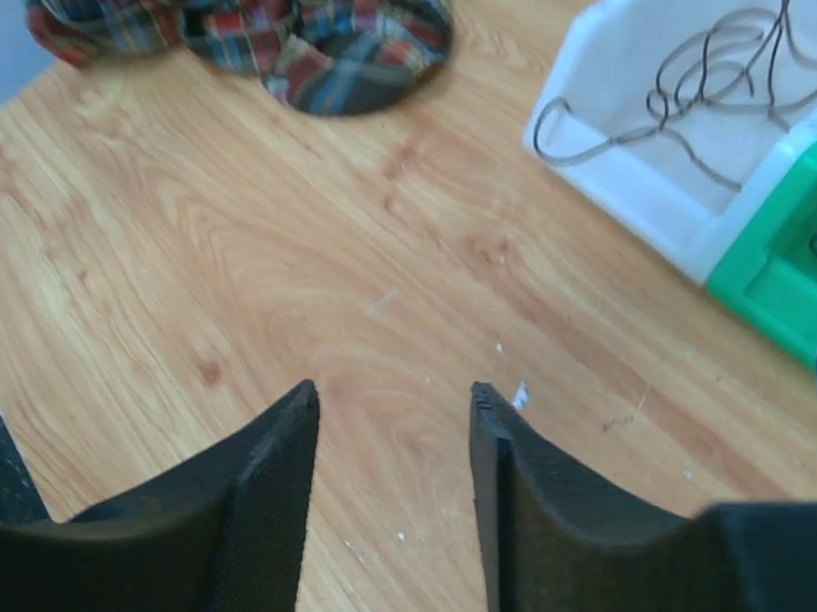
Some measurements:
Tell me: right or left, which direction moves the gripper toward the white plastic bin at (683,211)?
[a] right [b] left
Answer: a
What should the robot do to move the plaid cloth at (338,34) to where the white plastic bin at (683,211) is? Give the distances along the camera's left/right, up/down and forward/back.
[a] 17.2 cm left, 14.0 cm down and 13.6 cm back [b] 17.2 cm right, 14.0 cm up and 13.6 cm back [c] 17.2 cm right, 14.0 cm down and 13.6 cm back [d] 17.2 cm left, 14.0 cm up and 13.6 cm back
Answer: c
